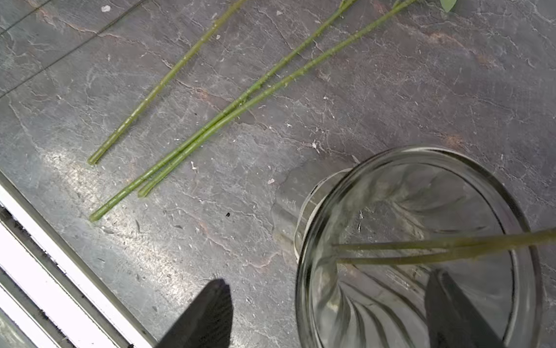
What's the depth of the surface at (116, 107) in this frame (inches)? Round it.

13

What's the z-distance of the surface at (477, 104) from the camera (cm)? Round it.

35

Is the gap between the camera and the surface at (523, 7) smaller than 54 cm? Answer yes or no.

yes

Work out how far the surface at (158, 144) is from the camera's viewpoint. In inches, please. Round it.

13

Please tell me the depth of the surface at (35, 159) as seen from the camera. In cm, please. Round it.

33

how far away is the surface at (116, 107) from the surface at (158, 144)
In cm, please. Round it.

5

